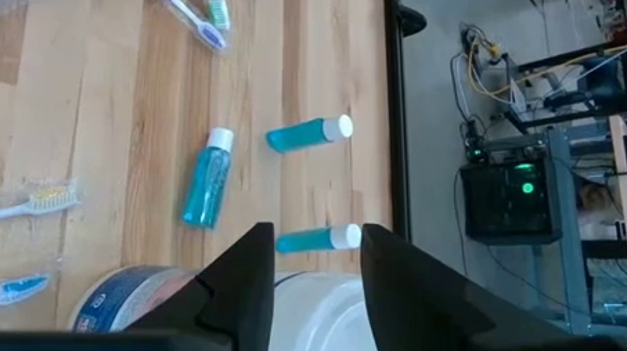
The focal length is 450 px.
Splitting the image down the middle and listing items per half, on which half's list, right or left, does the small blue bottle at (215, 158) appear? Format: JSON -> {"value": "left"}
If a tracker's offset is estimated x minus true x (rightward positive), and it put the estimate on the white cap at (338, 126) when the truth was the small blue bottle at (215, 158), is the offset negative or positive? Format: JSON -> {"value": "positive"}
